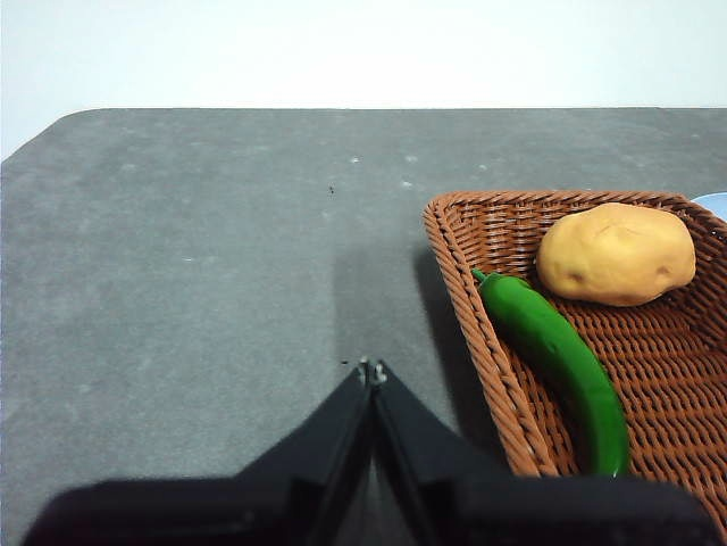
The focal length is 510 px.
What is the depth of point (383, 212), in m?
0.474
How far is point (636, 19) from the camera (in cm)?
73.1
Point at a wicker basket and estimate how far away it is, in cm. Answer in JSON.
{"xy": [662, 347], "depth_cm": 30.3}
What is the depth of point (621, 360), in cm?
29.3
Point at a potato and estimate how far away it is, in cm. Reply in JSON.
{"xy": [619, 255], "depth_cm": 30.0}
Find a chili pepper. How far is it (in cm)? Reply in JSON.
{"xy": [536, 330], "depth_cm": 27.1}
